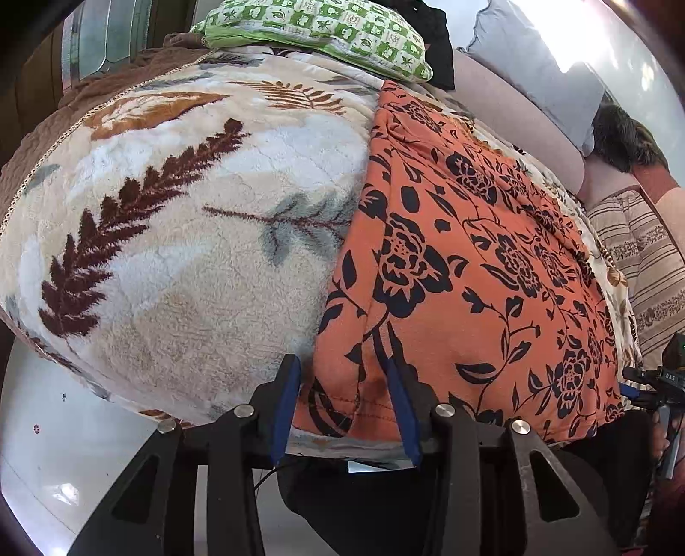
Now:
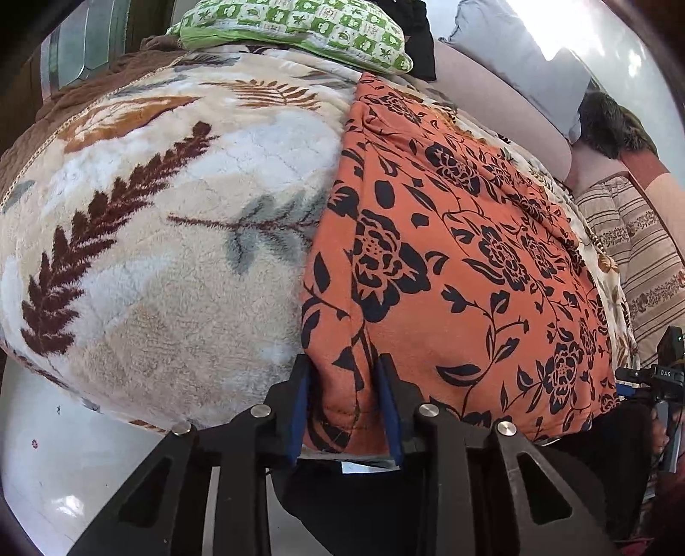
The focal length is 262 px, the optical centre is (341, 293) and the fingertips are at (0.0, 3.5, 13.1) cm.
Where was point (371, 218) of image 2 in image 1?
[399, 221]
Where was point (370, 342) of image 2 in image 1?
[393, 337]
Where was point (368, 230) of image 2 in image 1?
[396, 232]
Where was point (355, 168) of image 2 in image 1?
[383, 173]
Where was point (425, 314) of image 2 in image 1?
[448, 313]
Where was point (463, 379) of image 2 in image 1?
[479, 377]
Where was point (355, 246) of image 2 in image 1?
[383, 247]
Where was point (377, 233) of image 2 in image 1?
[404, 235]
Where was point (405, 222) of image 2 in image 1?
[429, 226]
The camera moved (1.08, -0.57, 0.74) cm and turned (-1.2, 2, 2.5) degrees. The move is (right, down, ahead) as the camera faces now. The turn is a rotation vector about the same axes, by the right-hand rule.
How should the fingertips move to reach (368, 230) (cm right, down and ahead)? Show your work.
Match in image 1: (396, 232)
Lens distortion: small
Corrected for the turn = (396, 232) rotated by (1.2, -2, -2.5) degrees = (384, 224)
Disparity in x = 384 - 368 = 16 px
Pixels from centre = 384 - 341 = 43 px
Depth = (focal length * move right - pixels from centre * move ahead) / disparity = (262 * 1.08 - 43 * 0.74) / 16 = (282.96 - 31.82) / 16 = 251.14 / 16 = 15.7 cm
Right of the camera = (x - centre x) * depth / focal length = (368 - 341) * 15.7 / 262 = 1.6 cm
Down from the camera = (y - centre y) * depth / focal length = (230 - 293) * 15.7 / 262 = -3.8 cm
From the fingertips = (right, down, depth) - fingertips = (1.6, -3.8, 15.7) - (0.0, 3.5, 13.1) = (1.6, -7.3, 2.6) cm
Would the fingertips close on that exact spot? no
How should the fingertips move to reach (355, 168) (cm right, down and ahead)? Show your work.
Match in image 1: (383, 173)
Lens distortion: too large to triangulate
Depth by eye ~ 16.5 cm
Right of the camera ~ 1.0 cm
Down from the camera ~ -8.6 cm
From the fingertips = (right, down, depth) - fingertips = (1.0, -8.6, 16.5) - (0.0, 3.5, 13.1) = (1.0, -12.1, 3.4) cm
Would the fingertips close on that exact spot? no
